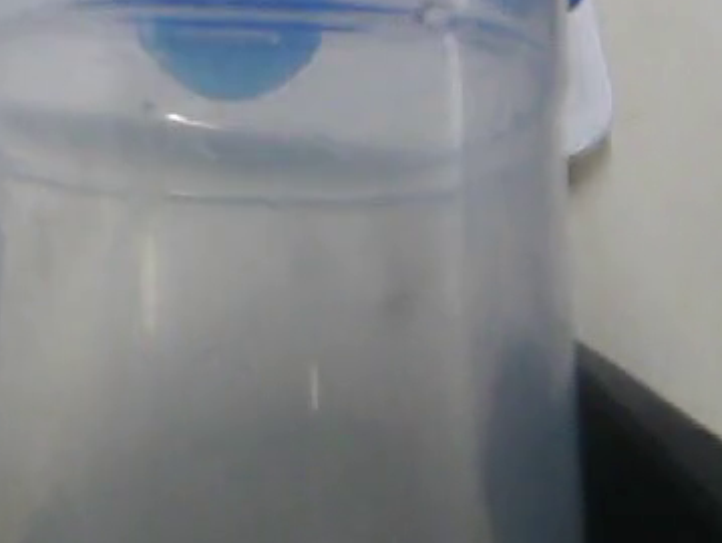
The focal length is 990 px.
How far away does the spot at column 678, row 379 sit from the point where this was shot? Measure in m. 0.212m.
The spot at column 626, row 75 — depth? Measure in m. 0.276m.
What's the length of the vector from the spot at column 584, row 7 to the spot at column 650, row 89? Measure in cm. 3.3cm.
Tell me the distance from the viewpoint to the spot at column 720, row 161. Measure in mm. 256mm.
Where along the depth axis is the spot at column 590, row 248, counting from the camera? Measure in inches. 9.1in.
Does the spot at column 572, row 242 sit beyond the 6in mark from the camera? Yes.
